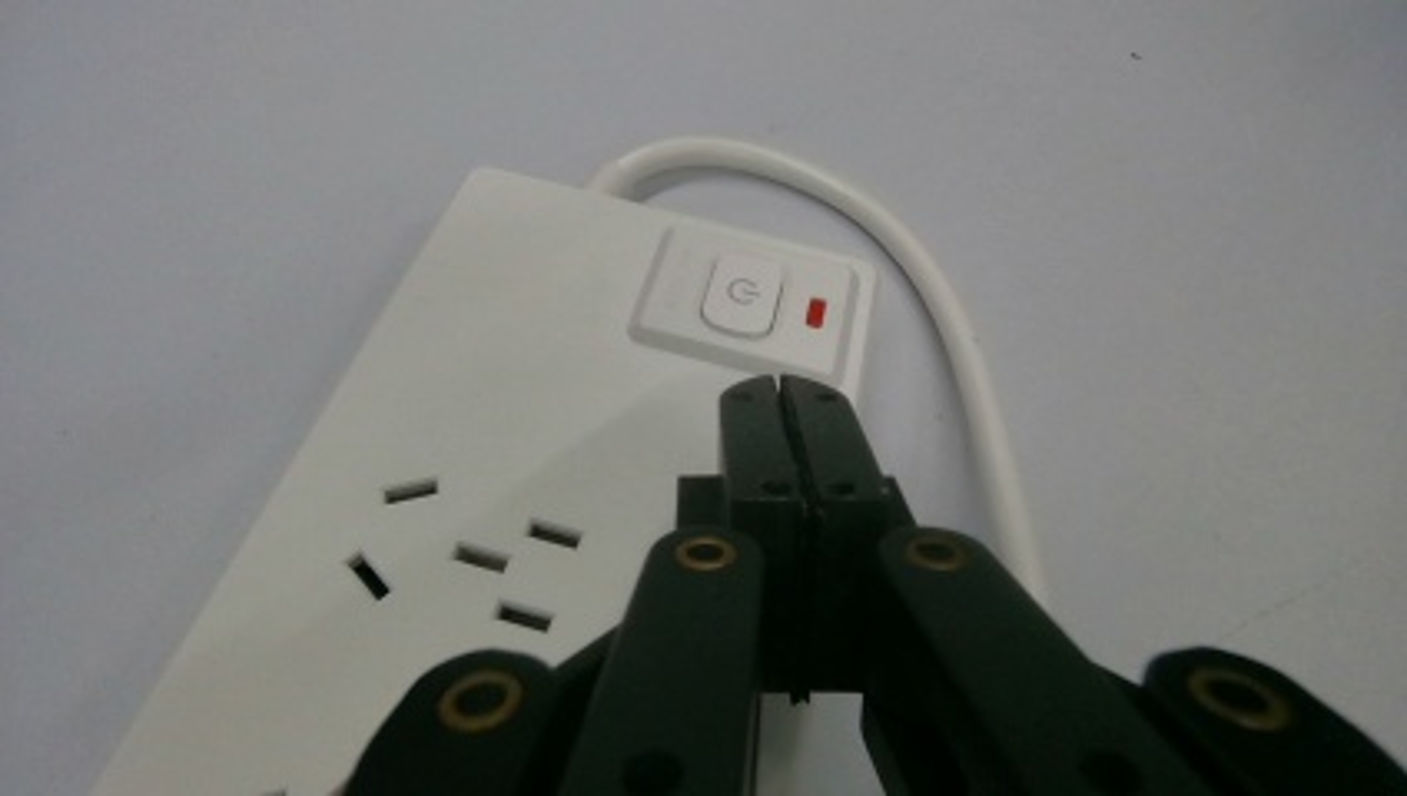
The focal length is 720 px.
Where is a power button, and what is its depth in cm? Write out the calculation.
Location: (744, 283)
Edges: (709, 288), (777, 303)
Apparent size = sqrt((777 - 709)^2 + (303 - 288)^2) = 70 px
Real size: about 1.3 cm
Depth = focal length * real size / apparent size = 720 * 1.3 / 70 = 13.4 cm
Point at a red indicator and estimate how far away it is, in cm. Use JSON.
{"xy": [817, 303], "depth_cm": 13.3}
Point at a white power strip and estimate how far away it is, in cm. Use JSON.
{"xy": [472, 509], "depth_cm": 10.9}
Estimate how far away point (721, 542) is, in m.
0.07
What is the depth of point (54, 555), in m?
0.12
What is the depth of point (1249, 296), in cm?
18.0
